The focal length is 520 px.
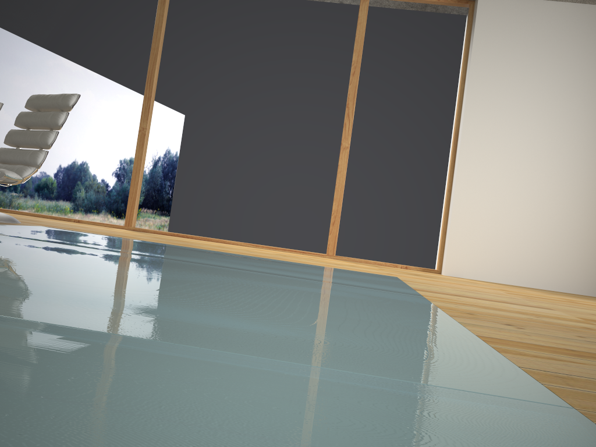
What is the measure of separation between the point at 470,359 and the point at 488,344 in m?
0.24

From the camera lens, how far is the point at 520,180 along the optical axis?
435 cm

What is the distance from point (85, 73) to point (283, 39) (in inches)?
75.0

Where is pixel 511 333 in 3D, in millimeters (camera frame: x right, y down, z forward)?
(609, 359, 1473)

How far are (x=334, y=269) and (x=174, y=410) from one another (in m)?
2.65

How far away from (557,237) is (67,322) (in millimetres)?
4269

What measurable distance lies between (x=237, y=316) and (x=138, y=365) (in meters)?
0.46

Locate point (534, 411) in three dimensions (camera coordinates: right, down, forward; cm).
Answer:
(34, 29, 73)

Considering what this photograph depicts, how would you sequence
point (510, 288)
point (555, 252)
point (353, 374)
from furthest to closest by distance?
point (555, 252)
point (510, 288)
point (353, 374)

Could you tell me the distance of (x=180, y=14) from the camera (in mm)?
4849

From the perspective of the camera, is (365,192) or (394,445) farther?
(365,192)

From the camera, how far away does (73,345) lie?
75cm

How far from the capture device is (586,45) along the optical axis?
14.3ft

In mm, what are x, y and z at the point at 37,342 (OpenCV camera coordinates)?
(-371, 192, 736)

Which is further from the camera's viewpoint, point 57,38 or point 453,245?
point 57,38

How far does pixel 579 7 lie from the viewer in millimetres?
4392

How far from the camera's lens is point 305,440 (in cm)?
52

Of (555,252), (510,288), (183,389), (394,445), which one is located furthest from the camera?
(555,252)

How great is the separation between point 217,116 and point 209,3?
107cm

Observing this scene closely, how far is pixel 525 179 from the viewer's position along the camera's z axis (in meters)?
4.35

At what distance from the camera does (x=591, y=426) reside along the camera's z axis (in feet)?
2.29

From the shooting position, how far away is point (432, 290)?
8.69 feet

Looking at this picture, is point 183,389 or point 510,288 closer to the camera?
point 183,389
